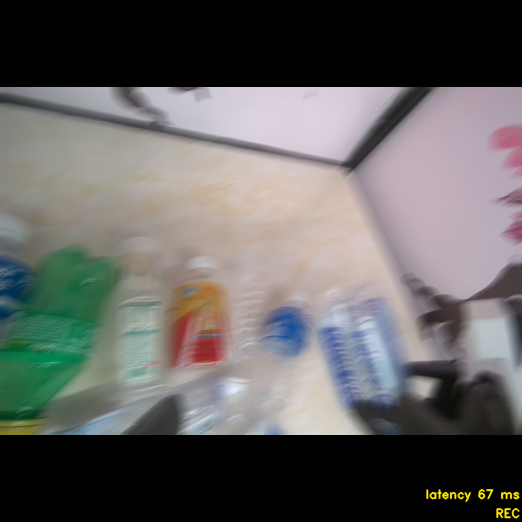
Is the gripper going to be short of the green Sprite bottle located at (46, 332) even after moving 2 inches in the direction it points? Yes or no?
yes
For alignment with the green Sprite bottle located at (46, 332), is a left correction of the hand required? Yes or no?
yes
